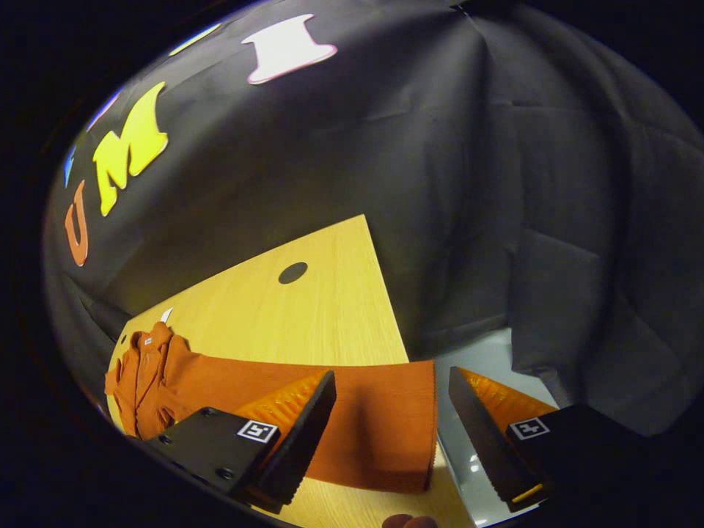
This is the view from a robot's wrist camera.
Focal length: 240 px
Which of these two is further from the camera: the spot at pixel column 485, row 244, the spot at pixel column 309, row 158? spot at pixel column 485, row 244
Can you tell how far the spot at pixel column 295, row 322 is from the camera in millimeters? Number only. 276
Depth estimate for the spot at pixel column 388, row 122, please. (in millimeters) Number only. 387
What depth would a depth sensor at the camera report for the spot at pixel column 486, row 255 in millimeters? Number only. 544
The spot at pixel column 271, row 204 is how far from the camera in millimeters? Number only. 468
